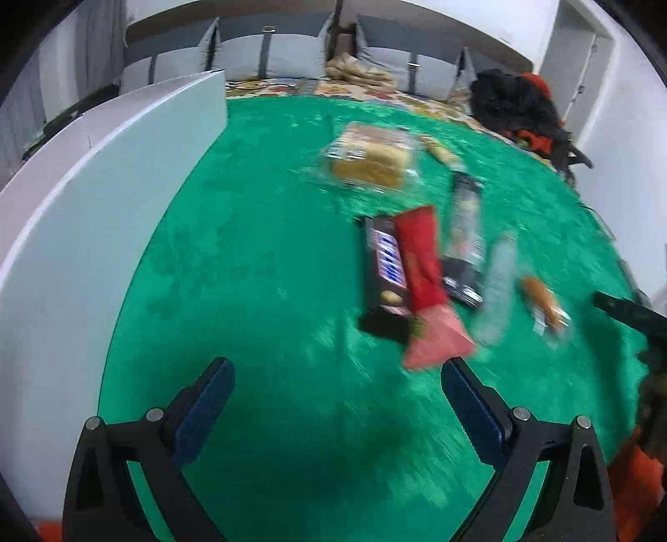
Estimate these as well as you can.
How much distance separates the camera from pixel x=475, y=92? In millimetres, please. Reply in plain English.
The depth is 858 mm.
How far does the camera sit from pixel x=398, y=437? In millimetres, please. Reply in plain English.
About 124 mm from the camera.
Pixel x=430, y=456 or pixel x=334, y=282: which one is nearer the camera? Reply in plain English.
Should be pixel x=430, y=456.
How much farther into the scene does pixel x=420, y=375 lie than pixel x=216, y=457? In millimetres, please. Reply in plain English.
43 mm more distance.
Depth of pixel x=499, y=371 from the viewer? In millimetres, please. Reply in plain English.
It's 152 mm away.
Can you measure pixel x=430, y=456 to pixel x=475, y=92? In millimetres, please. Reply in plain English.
Close to 1436 mm.
